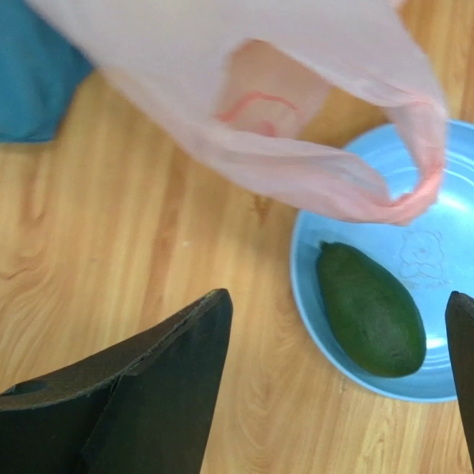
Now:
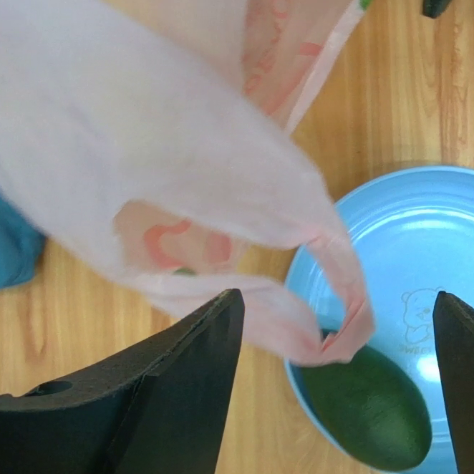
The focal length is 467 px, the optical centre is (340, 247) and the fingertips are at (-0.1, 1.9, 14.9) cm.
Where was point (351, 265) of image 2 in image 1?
[442, 133]
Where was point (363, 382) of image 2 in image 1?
[369, 292]
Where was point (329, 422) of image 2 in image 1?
[327, 325]
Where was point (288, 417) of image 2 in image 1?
[276, 325]
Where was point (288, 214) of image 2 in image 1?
[397, 81]
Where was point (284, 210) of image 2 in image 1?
[394, 77]
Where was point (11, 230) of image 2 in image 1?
[41, 86]
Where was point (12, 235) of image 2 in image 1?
[41, 91]
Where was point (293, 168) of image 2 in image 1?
[408, 45]
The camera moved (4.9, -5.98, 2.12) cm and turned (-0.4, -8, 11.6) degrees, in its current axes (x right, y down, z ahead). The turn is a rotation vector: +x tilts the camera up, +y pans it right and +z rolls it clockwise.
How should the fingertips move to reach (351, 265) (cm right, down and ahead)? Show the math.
Match in image 1: (442, 133)
Lens distortion: small
Corrected for the turn = (442, 133) rotated by (0.4, 8, -11.6) degrees = (486, 99)
Parallax in y = 99 − 265 = -166 px
Pixels from centre = 99 − 247 = -148 px
Depth = (focal length × move down − pixels from centre × move ahead) ÷ parallax = (467 × (-5.98) − (-148) × 2.12) ÷ (-166) = (-2792.66 − (-313.76)) ÷ (-166) = -2478.9 ÷ (-166) = 14.9 cm
Right of the camera = (x − centre x) × depth ÷ focal length = (351 − 340) × 14.9 ÷ 467 = 0.4 cm
Down from the camera = (y − centre y) × depth ÷ focal length = (265 − 247) × 14.9 ÷ 467 = 0.6 cm
From the fingertips = (right, down, depth) − fingertips = (0.4, 0.6, 14.9) − (-0.1, 1.9, 14.9) = (0.5, -1.3, 0.0) cm
Between the fingers? maybe
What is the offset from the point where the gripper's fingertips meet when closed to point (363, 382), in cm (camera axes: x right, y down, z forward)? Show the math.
Match in image 1: (369, 292)
Lens distortion: small
Corrected for the turn = (369, 292) rotated by (0.4, 8, -11.6) degrees = (443, 276)
Parallax in y = 276 − 382 = -106 px
Pixels from centre = 276 − 247 = 29 px
Depth = (focal length × move down − pixels from centre × move ahead) ÷ parallax = (467 × (-5.98) − 29 × 2.12) ÷ (-106) = (-2792.66 − 61.48) ÷ (-106) = -2854.14 ÷ (-106) = 26.9 cm
Right of the camera = (x − centre x) × depth ÷ focal length = (363 − 340) × 26.9 ÷ 467 = 1.3 cm
Down from the camera = (y − centre y) × depth ÷ focal length = (382 − 247) × 26.9 ÷ 467 = 7.8 cm
From the fingertips = (right, down, depth) − fingertips = (1.3, 7.8, 26.9) − (-0.1, 1.9, 14.9) = (1.4, 5.9, 12.0) cm
Between the fingers? no
